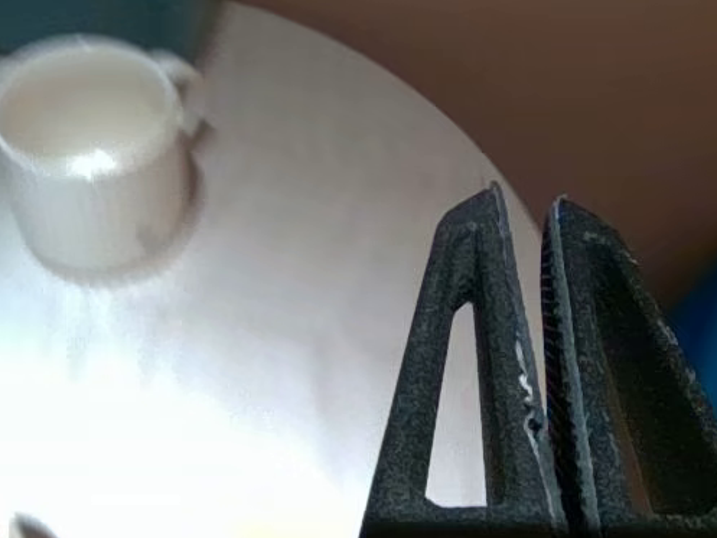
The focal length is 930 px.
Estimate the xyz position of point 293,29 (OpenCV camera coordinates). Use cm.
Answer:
(-4.5, -17.2, 67.0)

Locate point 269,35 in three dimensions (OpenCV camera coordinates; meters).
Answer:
(-0.062, -0.166, 0.663)

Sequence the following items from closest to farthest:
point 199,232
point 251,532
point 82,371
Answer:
point 251,532, point 82,371, point 199,232

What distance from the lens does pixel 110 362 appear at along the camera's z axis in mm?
505

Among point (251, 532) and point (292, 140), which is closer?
point (251, 532)

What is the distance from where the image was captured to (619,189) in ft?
2.668

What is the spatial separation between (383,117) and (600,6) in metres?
0.183

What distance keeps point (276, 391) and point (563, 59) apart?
363mm

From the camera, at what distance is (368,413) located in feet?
1.634

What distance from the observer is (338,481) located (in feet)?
1.554

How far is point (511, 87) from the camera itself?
73.1cm

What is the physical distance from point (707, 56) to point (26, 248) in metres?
0.493

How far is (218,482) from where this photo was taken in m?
0.470

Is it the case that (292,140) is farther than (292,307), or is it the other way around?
(292,140)

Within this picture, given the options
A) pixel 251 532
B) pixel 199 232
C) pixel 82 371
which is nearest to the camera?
pixel 251 532

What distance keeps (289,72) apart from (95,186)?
0.697 feet

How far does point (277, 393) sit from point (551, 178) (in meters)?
0.407

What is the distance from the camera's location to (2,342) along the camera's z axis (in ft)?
1.664

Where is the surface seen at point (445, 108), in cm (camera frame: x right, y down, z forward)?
(7.3, -13.2, 75.8)

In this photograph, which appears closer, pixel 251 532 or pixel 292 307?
pixel 251 532

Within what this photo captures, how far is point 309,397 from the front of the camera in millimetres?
501

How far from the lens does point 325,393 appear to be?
0.502 m

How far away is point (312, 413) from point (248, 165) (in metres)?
0.178
